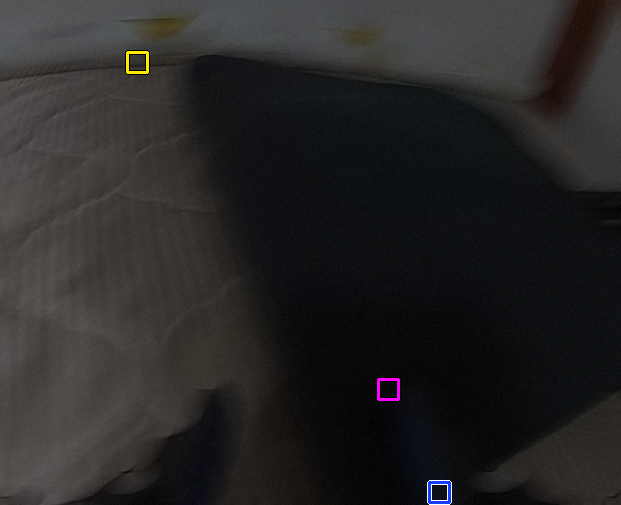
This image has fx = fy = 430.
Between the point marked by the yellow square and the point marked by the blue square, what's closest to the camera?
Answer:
That would be the point marked by the blue square.
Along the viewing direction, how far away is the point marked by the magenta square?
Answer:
Somewhere near 16.3 centimeters.
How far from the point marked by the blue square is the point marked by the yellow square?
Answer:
About 48.8 centimeters.
